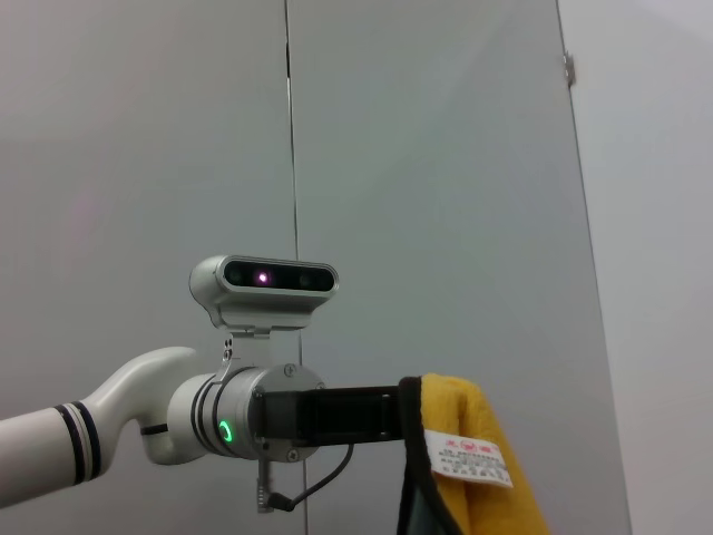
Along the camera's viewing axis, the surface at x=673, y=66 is 787 millimeters out.
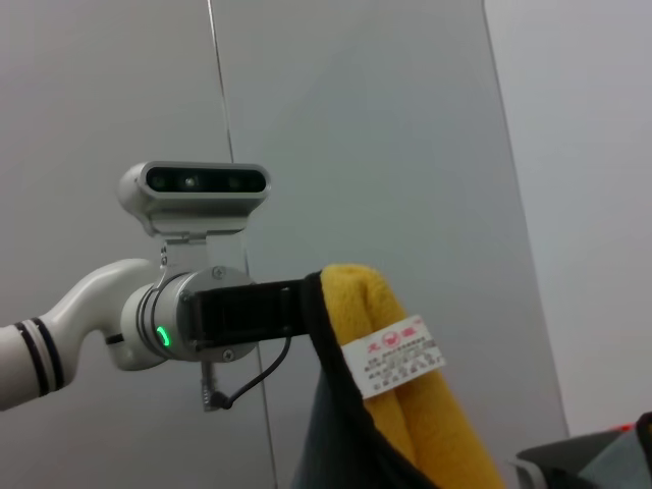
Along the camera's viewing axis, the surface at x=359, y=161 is 838 millimeters out.
